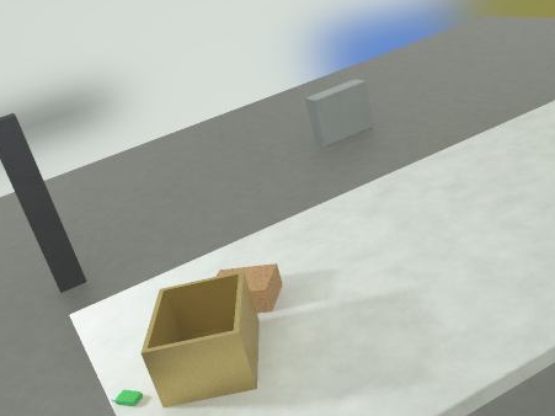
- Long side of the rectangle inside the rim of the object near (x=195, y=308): 17 cm
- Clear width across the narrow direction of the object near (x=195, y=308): 13 cm
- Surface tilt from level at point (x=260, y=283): 1 degree
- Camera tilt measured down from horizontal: 23 degrees
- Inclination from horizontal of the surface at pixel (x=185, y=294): 90 degrees
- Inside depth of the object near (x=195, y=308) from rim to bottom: 10 cm
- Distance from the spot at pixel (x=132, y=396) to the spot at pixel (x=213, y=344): 18 cm
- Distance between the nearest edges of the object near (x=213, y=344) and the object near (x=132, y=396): 4 cm
